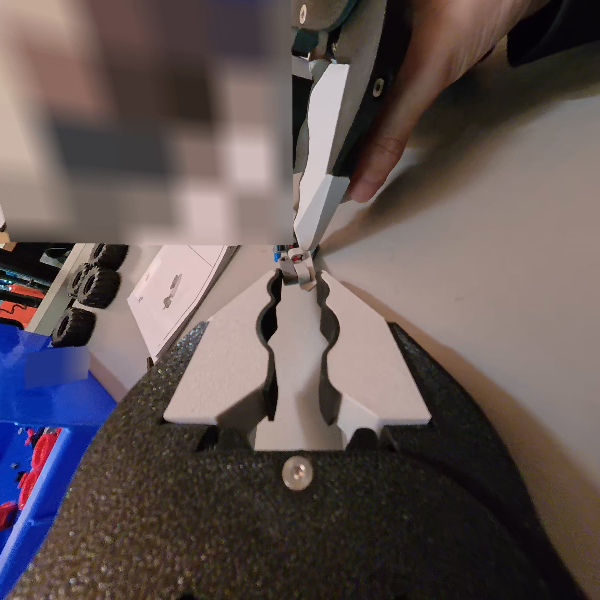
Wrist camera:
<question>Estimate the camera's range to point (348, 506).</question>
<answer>4.5cm</answer>
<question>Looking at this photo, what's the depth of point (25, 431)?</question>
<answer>33.9cm</answer>
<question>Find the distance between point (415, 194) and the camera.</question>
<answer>15.5cm</answer>
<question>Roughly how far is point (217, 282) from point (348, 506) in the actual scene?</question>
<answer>21.0cm</answer>
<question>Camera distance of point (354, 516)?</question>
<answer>4.4cm</answer>
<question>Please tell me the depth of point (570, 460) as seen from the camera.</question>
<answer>8.9cm</answer>
